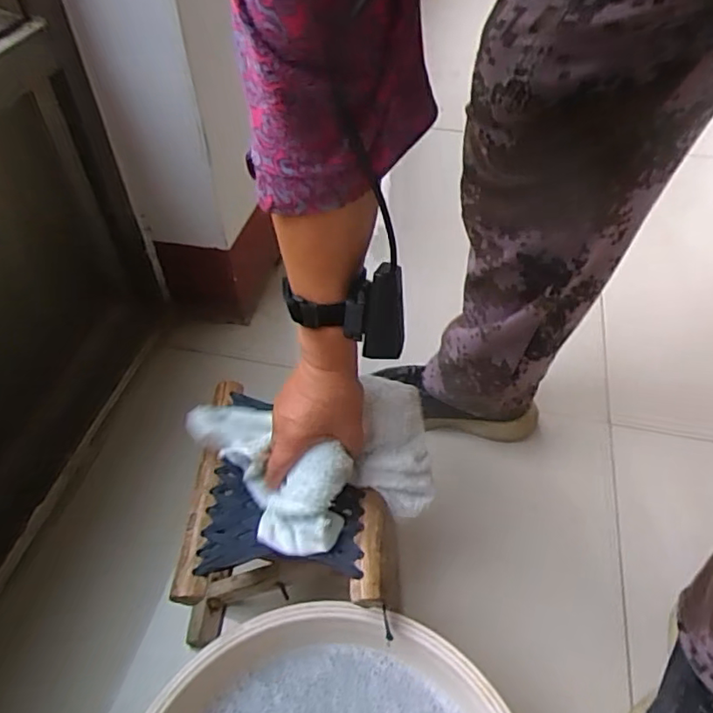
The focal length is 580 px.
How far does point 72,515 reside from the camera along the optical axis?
2.480 ft

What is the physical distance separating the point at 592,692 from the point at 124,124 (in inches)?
33.32

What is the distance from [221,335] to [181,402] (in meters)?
0.145

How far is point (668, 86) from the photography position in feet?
1.397

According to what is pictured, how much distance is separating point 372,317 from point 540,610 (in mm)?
441

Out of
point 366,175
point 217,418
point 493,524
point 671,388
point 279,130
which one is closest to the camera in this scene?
point 279,130

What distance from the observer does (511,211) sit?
1.742 ft

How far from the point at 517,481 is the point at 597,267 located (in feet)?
1.050

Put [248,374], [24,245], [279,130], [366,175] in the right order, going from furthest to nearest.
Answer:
[248,374], [24,245], [366,175], [279,130]

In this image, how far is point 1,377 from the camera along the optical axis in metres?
0.693

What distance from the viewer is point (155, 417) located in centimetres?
93.3

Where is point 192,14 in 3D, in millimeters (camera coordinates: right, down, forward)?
(-177, -370, 627)

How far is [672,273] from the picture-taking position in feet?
7.341

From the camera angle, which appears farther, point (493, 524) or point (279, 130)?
point (493, 524)

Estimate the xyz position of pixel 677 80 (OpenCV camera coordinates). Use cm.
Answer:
(23.4, -20.1, 42.2)

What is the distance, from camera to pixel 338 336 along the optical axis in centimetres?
46.5

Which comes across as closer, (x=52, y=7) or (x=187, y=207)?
(x=52, y=7)

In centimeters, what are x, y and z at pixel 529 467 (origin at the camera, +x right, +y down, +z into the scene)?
(23.5, 15.1, 78.5)

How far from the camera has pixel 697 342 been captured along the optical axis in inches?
86.30

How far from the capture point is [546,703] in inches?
23.47

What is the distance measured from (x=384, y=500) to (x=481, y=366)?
218 millimetres

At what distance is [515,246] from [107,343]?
24.06 inches

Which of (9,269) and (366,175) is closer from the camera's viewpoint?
(366,175)
